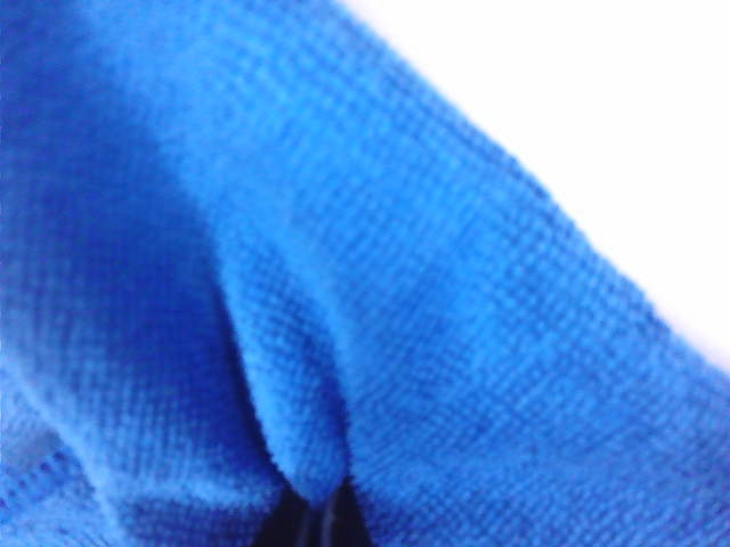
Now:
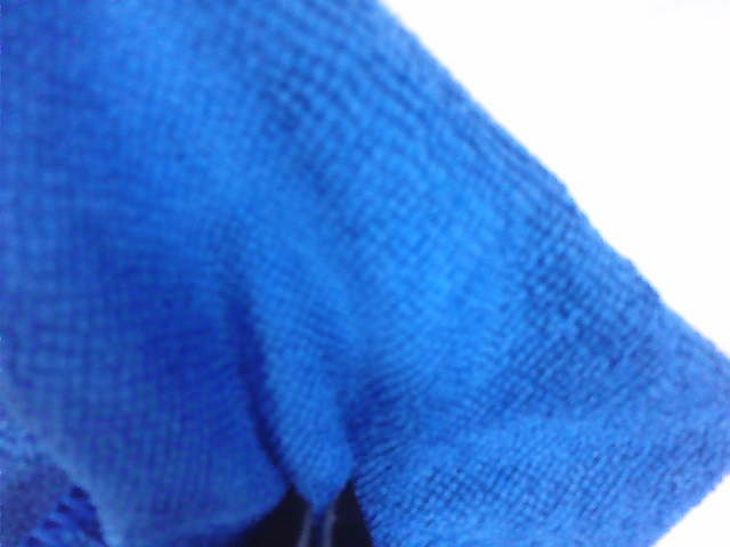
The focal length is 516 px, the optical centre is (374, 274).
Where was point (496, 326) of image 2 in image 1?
moved
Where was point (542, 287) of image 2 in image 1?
moved
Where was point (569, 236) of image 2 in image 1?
moved
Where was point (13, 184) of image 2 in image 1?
out of view
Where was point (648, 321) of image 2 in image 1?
moved
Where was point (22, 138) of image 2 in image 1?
out of view
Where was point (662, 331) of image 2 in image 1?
moved
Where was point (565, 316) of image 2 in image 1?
moved
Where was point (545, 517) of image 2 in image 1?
out of view
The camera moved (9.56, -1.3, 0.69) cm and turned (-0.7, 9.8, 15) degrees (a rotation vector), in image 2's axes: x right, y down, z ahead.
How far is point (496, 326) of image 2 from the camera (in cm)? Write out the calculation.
Same point in image 1: it moved, so can't triangulate
Depth by eye ≈ 8.6 cm
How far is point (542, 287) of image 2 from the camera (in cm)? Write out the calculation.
Same point in image 1: it moved, so can't triangulate
Depth by eye ≈ 8.2 cm
